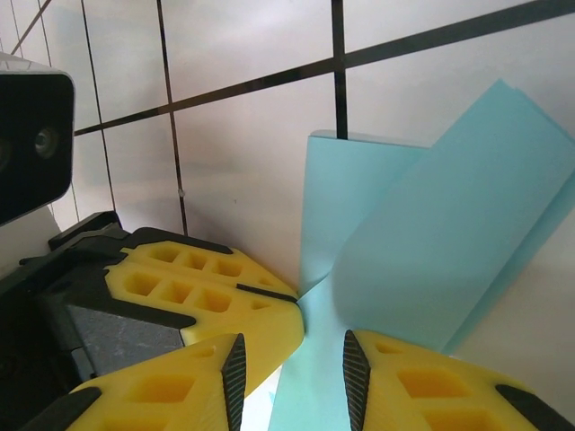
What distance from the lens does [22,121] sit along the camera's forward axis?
0.097 meters

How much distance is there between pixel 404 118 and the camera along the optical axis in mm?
89

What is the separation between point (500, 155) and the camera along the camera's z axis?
7.5 cm

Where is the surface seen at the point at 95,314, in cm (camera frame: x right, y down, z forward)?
(-5.3, 2.6, 9.7)

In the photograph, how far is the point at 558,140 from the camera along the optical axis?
68 mm

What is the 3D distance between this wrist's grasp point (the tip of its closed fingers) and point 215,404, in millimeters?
32

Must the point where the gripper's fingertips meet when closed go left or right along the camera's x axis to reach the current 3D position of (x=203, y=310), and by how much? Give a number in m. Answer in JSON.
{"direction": "left", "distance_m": 0.027}

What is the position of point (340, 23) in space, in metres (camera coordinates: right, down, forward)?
(0.014, -0.053, 0.096)

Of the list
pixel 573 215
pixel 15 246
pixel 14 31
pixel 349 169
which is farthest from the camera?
pixel 14 31

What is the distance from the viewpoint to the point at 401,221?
0.095 meters

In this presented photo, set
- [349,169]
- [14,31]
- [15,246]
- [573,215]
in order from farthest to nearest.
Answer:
[14,31]
[15,246]
[349,169]
[573,215]

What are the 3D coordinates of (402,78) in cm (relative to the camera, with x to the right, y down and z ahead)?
(2.8, -3.5, 8.7)

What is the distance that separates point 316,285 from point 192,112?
9.4cm

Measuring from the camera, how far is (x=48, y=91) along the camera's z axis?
0.103 meters

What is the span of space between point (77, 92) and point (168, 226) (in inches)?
5.90

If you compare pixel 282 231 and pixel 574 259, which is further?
pixel 282 231

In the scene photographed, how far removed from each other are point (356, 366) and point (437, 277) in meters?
0.031

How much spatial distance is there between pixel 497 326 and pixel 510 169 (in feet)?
0.119

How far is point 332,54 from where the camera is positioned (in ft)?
0.327

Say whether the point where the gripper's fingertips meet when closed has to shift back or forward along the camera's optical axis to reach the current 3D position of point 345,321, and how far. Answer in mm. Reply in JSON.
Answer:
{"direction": "forward", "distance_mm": 22}

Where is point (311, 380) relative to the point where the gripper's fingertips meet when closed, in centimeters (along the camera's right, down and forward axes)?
(0.7, 2.5, 3.7)

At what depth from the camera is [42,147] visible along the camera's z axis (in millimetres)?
107

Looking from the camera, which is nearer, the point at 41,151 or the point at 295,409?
the point at 41,151

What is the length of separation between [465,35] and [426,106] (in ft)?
0.053

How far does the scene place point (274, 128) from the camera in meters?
0.122

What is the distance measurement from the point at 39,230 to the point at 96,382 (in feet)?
0.324

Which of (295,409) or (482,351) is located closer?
(482,351)
